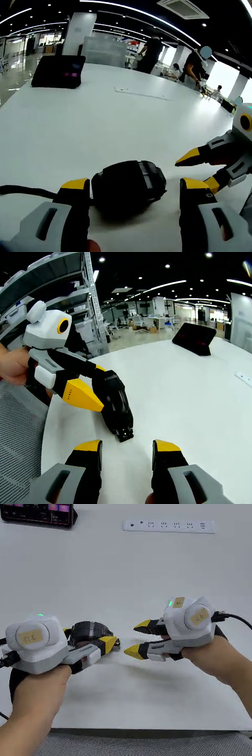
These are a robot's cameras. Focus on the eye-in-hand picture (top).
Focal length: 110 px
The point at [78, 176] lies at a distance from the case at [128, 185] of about 11.2cm.
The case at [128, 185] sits 9.7cm from the camera.
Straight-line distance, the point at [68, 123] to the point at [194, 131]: 41.6cm.
